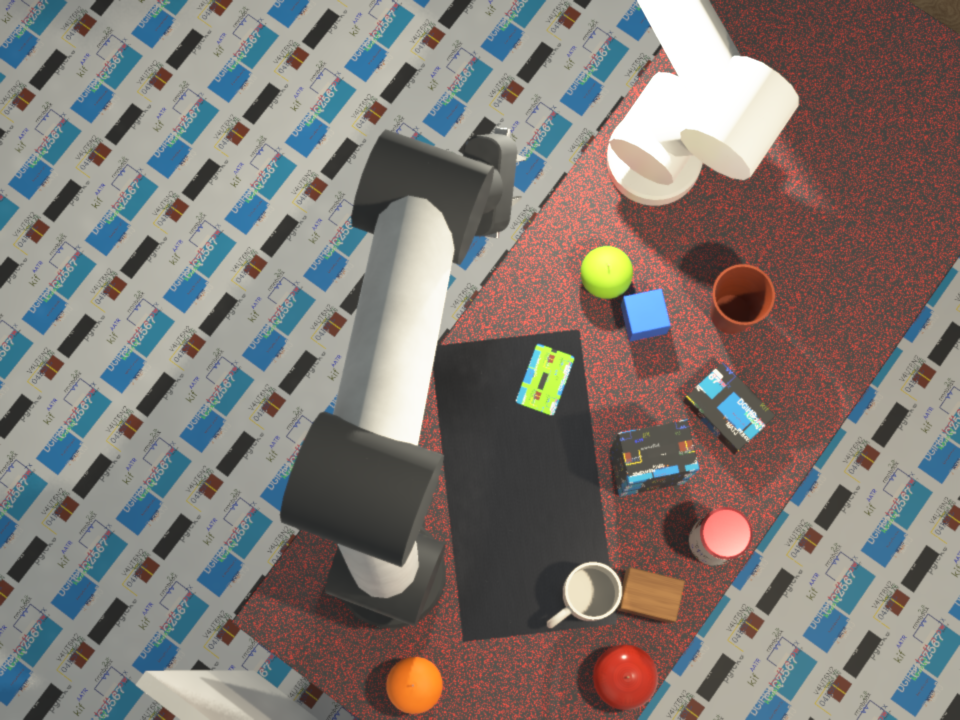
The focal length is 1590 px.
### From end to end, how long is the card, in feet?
0.3

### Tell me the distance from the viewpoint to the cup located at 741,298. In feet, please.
7.1

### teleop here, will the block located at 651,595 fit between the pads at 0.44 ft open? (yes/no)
yes

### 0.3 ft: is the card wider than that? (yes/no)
no

